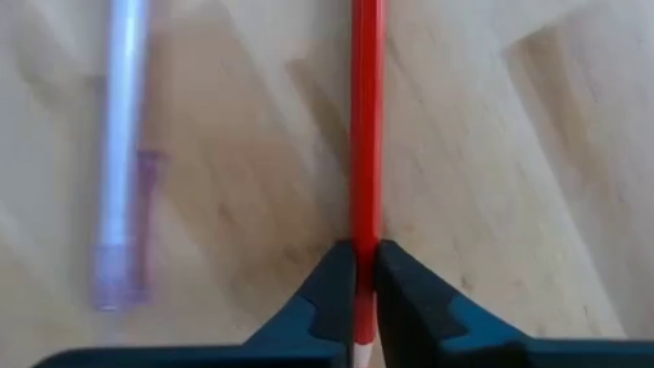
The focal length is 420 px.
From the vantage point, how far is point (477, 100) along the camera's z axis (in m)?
0.10

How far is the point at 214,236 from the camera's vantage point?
0.11m

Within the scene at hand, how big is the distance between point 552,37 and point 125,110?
107 millimetres

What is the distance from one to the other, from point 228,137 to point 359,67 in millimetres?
38

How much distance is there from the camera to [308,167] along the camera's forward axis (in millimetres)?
109

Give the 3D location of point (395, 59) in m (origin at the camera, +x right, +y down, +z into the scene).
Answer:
(0.017, -0.031, 0.102)

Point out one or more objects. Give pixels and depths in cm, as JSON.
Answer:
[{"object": "red pencil", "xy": [366, 110], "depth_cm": 9.9}, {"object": "desk", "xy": [552, 149], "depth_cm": 10.7}]

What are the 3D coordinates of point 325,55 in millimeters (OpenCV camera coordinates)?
(0, -31, 102)

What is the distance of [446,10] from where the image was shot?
0.10m

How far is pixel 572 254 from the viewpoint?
0.373ft

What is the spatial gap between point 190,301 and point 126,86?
6.0 centimetres

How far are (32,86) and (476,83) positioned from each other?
11.2 centimetres

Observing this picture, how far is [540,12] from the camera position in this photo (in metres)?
0.10

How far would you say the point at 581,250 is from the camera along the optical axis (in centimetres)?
11.3

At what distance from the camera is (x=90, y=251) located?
114mm
